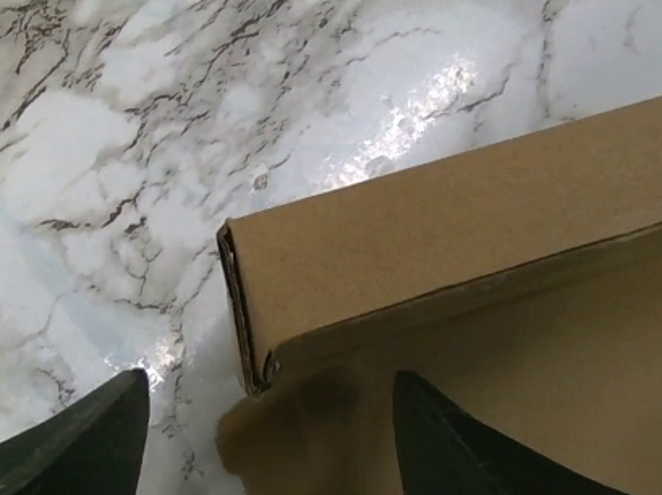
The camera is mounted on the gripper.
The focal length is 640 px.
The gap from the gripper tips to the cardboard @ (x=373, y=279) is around 7.0 centimeters.
